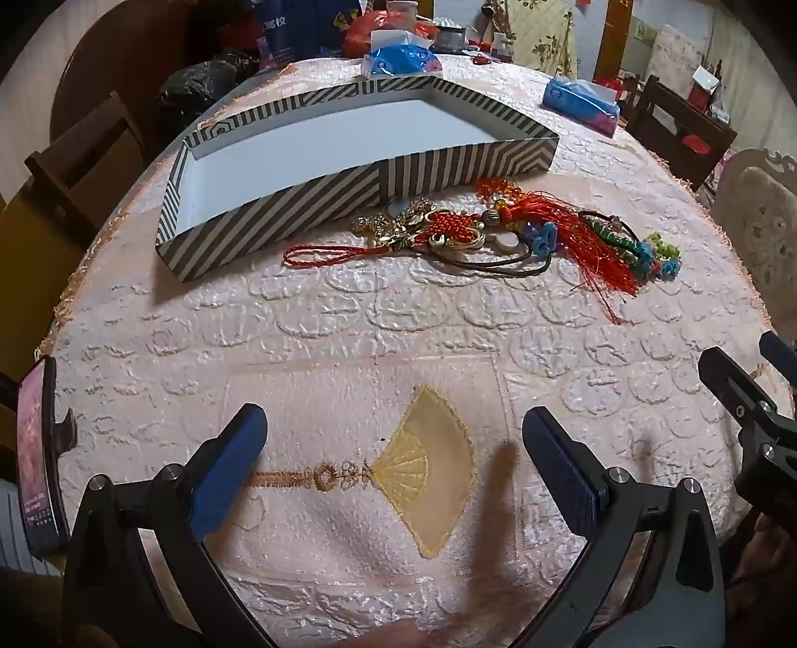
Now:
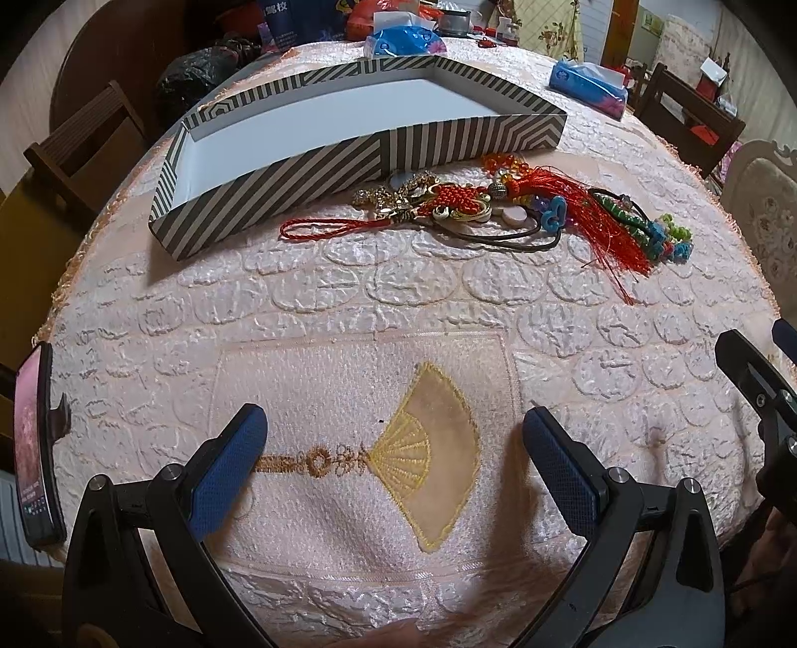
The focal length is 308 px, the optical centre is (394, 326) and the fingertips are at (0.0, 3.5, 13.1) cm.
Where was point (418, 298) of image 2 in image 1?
[416, 324]
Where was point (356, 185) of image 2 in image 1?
[356, 212]
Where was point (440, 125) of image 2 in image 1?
[436, 153]
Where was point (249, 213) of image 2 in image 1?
[253, 238]
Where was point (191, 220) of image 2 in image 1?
[197, 244]
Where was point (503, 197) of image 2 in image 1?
[496, 224]
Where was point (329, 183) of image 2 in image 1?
[330, 209]
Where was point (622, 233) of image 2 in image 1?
[611, 254]
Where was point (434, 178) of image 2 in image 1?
[430, 205]
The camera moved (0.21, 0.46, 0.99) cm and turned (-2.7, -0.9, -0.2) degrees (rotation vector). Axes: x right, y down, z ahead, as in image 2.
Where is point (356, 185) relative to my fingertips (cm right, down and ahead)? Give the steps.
In image 1: (356, 212)
Lens distortion: too large to triangulate
Depth: about 18.4 cm
Right of the camera: about -2.5 cm
Down from the camera: about -9.1 cm
From the fingertips = (right, down, depth) - fingertips = (-2.5, -9.1, 18.4) - (0.0, 3.5, 13.1) = (-2.5, -12.6, 5.3) cm
Between the fingers? no
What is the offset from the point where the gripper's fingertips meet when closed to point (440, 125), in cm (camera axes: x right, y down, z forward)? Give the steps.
In image 1: (436, 153)
Lens distortion: too large to triangulate
Depth: about 16.3 cm
Right of the camera: about 2.9 cm
Down from the camera: about -12.7 cm
From the fingertips = (right, down, depth) - fingertips = (2.9, -12.7, 16.3) - (0.0, 3.5, 13.1) = (2.9, -16.2, 3.2) cm
Between the fingers? no
